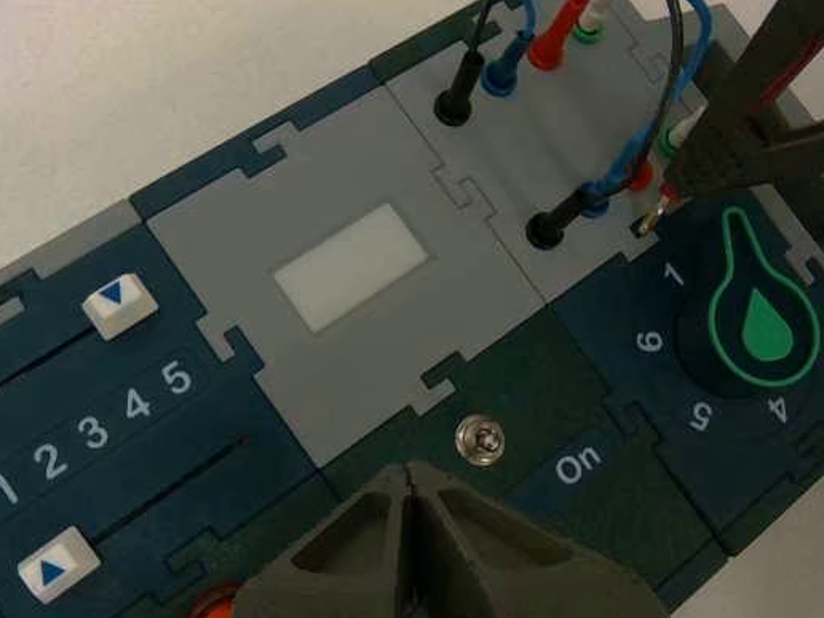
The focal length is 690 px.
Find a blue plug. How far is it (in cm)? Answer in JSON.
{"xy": [502, 72], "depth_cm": 24.9}
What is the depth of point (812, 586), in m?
0.332
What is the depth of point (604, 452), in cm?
23.7
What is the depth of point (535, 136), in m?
0.255
